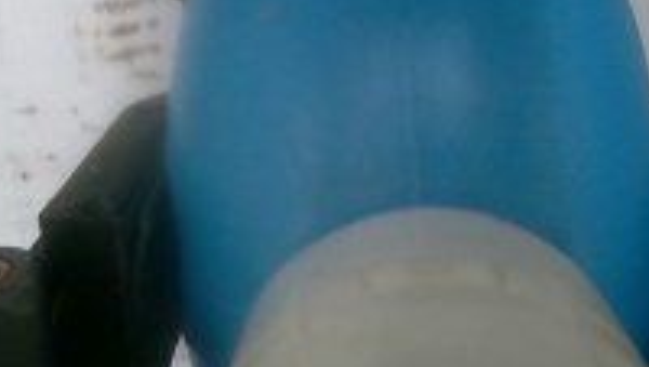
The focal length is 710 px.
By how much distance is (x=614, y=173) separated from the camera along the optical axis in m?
0.07

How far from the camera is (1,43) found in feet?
1.05

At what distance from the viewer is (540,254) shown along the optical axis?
0.07m

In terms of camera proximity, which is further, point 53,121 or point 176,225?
point 53,121

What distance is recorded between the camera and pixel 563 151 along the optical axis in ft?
0.24

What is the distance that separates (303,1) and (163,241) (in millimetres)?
32

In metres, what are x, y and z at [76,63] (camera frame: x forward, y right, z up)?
(0.318, -0.113, 0.055)

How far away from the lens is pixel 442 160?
0.230 feet

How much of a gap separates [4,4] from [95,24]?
4.4cm

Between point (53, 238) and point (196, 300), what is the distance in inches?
0.70

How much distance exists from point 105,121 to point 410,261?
0.28m

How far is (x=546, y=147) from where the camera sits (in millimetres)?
71

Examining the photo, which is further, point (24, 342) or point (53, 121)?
point (53, 121)

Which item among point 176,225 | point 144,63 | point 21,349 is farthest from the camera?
point 144,63

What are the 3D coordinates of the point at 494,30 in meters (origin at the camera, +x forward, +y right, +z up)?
(0.072, 0.018, 0.016)

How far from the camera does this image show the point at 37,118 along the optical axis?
0.33 meters

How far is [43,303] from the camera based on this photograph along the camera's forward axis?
0.227ft

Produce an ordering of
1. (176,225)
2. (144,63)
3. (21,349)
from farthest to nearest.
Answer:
1. (144,63)
2. (176,225)
3. (21,349)

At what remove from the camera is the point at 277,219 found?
0.07 metres

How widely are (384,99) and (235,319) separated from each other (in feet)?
0.09

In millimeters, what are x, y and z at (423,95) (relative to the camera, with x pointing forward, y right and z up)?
(71, 10, 9)
